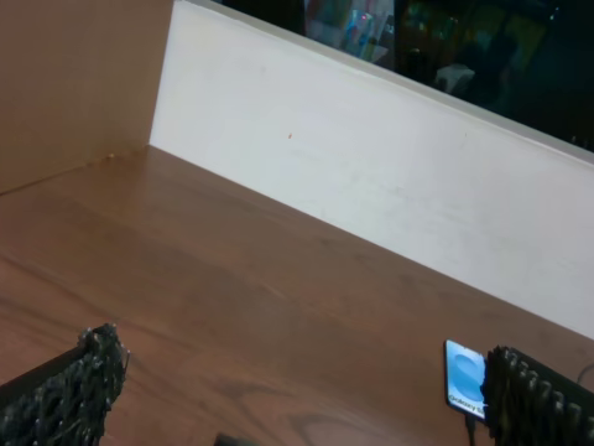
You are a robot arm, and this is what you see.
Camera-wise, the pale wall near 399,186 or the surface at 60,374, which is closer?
surface at 60,374
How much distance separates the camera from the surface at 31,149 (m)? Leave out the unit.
0.696
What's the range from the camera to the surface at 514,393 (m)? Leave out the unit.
0.086
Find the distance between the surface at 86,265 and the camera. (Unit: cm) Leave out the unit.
60.1
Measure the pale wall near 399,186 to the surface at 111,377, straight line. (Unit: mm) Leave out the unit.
874
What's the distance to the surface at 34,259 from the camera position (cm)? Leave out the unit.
57.9
